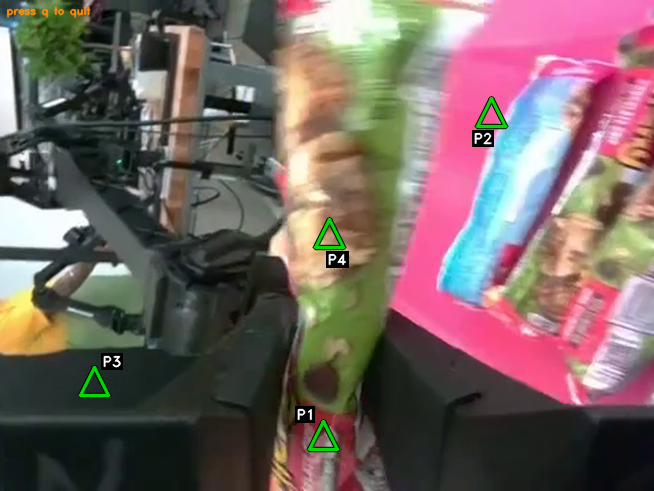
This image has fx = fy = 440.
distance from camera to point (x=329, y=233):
8.0 centimetres
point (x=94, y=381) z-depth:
284.4 centimetres
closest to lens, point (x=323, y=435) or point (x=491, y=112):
point (x=323, y=435)
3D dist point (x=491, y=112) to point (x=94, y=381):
322.6 centimetres
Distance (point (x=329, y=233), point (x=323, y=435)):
4.2 centimetres
